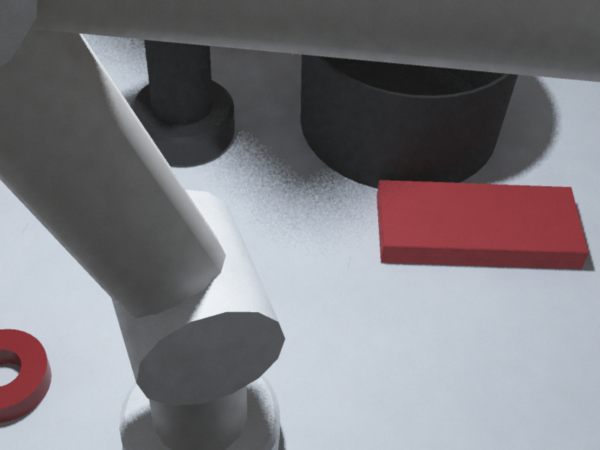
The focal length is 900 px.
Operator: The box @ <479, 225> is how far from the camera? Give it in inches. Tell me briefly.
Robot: 30.1 inches.
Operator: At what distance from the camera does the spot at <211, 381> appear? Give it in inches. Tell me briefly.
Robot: Approximately 20.0 inches.
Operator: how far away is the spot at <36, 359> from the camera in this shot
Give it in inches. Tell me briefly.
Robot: About 26.1 inches from the camera.
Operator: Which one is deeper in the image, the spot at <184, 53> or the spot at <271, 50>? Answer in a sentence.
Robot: That would be the spot at <184, 53>.
